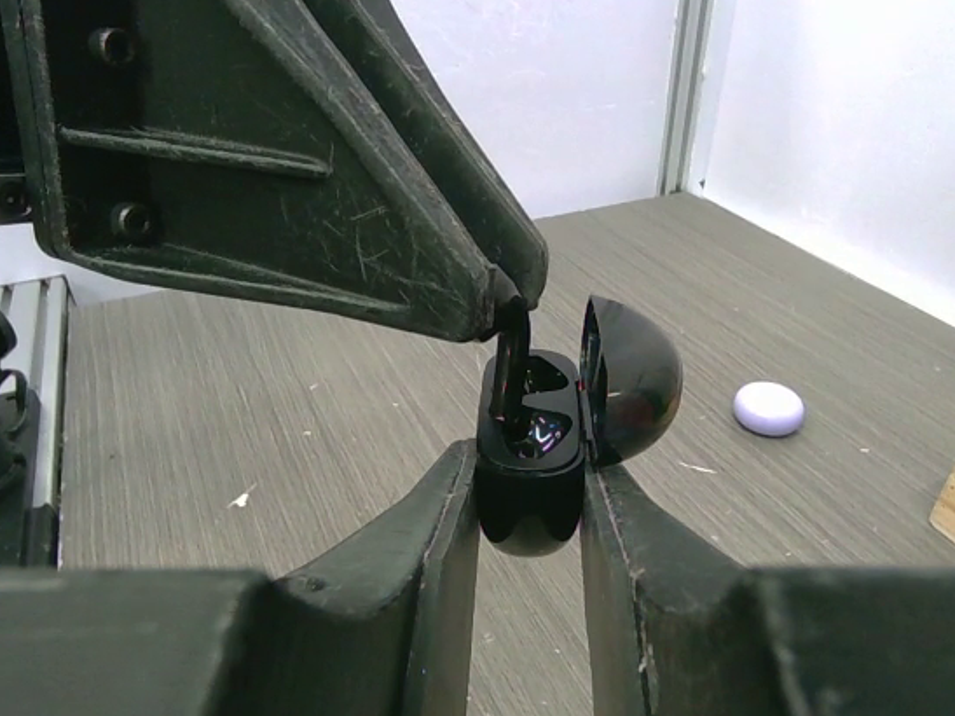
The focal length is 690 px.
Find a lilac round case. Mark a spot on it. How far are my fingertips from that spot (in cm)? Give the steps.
Where the fingertips would meet: at (530, 458), depth: about 14.9 cm
Lilac round case: at (767, 409), depth: about 48.0 cm
Forward = object depth - fingertip depth = 48.0 - 14.9 = 33.1 cm
Right of the fingertips: about 16.1 cm
Down from the fingertips: about 0.5 cm
Distance = sqrt(forward^2 + right^2 + down^2) = sqrt(33.1^2 + 16.1^2 + 0.5^2) = 36.8 cm
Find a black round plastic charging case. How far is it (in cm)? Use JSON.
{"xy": [528, 481], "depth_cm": 11.9}
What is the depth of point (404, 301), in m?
0.117
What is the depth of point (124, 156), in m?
0.122
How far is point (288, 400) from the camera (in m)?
0.508
